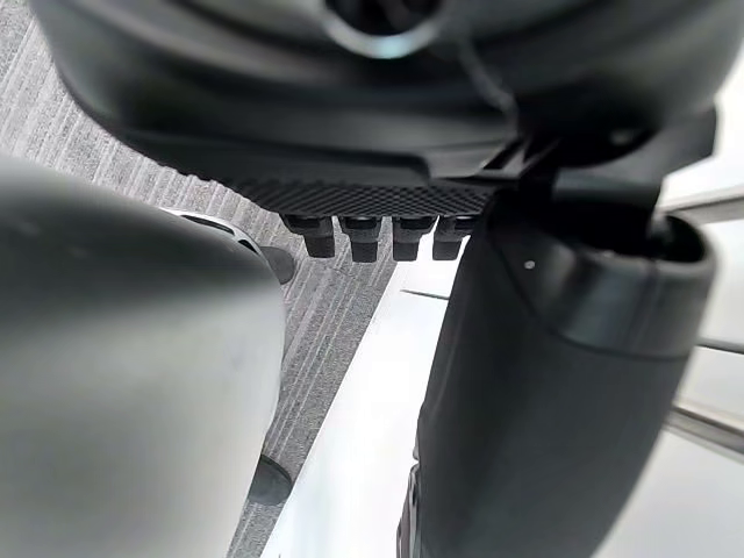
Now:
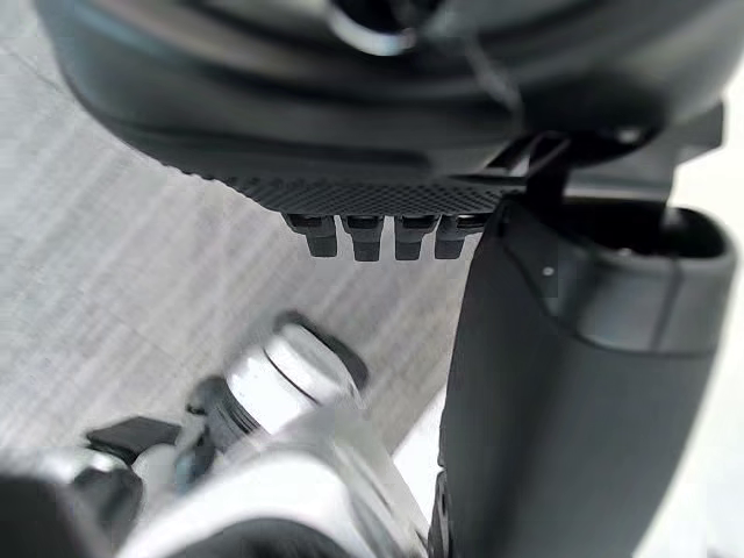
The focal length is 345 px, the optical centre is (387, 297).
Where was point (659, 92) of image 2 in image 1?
on the gripper
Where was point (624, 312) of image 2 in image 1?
moved
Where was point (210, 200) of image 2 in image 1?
[85, 123]
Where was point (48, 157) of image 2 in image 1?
out of view
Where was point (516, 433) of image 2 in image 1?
on the gripper
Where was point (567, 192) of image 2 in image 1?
moved
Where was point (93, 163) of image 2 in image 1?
out of view
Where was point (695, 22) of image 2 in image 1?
on the gripper
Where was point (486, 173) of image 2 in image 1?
on the gripper
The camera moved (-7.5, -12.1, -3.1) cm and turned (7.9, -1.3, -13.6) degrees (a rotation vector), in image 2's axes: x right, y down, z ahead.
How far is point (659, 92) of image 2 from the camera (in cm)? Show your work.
Match in image 1: it moves with the camera, so can't triangulate
Depth ≈ 4.1 cm
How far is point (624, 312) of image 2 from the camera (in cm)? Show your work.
Match in image 1: it moved, so can't triangulate
Depth ≈ 4.3 cm
